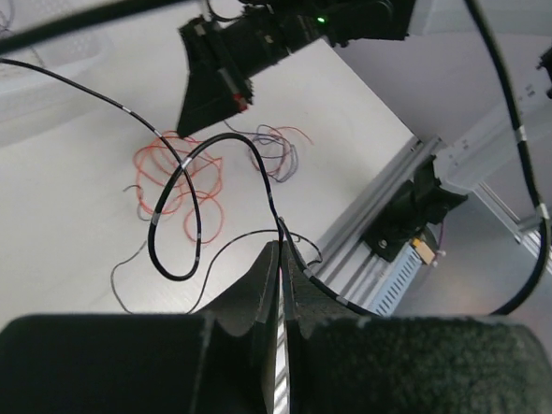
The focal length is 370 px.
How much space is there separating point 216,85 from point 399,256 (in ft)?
1.461

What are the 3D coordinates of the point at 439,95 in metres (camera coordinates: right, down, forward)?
(0.364, -0.250, 0.827)

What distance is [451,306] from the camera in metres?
0.657

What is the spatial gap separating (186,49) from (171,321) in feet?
1.236

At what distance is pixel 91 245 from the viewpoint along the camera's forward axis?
0.440 metres

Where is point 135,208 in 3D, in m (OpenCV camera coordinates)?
(-0.187, 0.003, 0.482)

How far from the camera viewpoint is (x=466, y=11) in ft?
1.059

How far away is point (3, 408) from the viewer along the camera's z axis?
0.098 ft

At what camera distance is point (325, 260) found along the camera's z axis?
57.4 cm

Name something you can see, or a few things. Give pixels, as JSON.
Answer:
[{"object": "black cable", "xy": [266, 178]}]

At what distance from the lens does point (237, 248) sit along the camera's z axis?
0.518 meters

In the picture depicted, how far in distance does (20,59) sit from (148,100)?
0.168m

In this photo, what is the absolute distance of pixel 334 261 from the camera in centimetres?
58.0

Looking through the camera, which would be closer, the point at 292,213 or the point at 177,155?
the point at 177,155

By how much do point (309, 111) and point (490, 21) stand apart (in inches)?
16.29

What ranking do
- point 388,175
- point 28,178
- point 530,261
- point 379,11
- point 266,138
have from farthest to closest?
1. point 530,261
2. point 388,175
3. point 266,138
4. point 28,178
5. point 379,11

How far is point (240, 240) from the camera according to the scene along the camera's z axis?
0.525 meters

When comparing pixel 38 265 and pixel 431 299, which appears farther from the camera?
pixel 431 299
